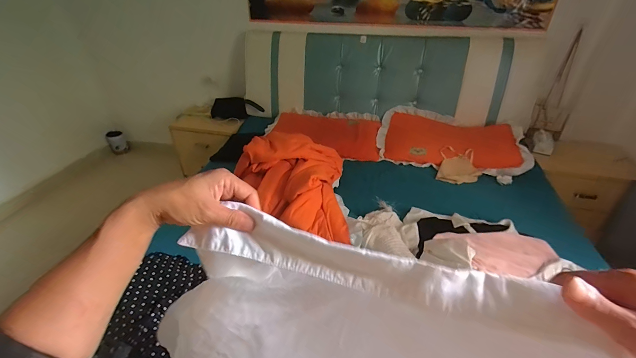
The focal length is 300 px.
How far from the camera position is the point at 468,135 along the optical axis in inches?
67.83

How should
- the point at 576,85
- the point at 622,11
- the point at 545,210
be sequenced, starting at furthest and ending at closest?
the point at 576,85 > the point at 622,11 > the point at 545,210

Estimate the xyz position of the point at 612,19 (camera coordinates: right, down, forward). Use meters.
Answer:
(1.580, -0.853, 1.591)

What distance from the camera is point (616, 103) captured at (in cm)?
170.1

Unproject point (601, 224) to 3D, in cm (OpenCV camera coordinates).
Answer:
(166.0, 26.5, 173.4)

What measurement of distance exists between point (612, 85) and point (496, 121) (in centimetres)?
62.0

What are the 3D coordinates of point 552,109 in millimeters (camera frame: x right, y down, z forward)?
(1505, -445, 1903)

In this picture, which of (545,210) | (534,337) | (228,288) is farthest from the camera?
(545,210)

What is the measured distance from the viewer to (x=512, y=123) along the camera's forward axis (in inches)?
71.37

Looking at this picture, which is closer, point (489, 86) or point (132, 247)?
point (132, 247)

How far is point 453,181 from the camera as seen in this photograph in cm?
156.8

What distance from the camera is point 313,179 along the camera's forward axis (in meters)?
1.122

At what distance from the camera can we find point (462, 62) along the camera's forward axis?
1841 mm

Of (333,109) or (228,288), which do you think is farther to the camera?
(333,109)

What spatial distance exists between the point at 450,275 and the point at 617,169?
2.214 meters

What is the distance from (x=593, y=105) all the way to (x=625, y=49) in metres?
0.316

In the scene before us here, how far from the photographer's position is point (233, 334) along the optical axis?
0.325 meters

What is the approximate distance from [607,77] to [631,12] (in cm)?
33.0

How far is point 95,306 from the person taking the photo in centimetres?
26.7

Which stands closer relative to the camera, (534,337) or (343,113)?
(534,337)

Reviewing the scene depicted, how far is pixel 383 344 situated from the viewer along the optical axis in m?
0.287

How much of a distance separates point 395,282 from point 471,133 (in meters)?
1.727

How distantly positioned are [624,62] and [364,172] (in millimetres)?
1544
